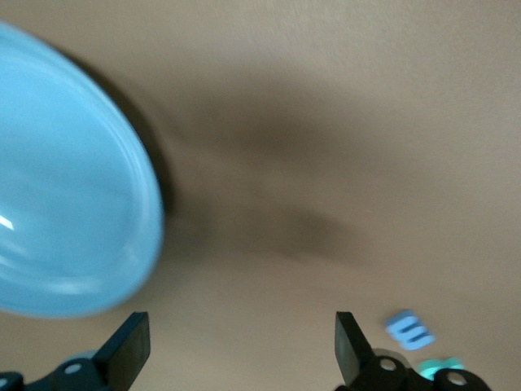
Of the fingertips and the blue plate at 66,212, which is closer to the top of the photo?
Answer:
The blue plate at 66,212 is nearer the top of the photo than the fingertips.
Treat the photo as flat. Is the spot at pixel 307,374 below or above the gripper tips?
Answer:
In the photo, the spot at pixel 307,374 is below the gripper tips.
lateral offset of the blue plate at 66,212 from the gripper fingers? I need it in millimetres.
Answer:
Should be 127 millimetres to the left.
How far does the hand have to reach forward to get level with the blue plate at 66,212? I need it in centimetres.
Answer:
Looks like 5.8 centimetres.
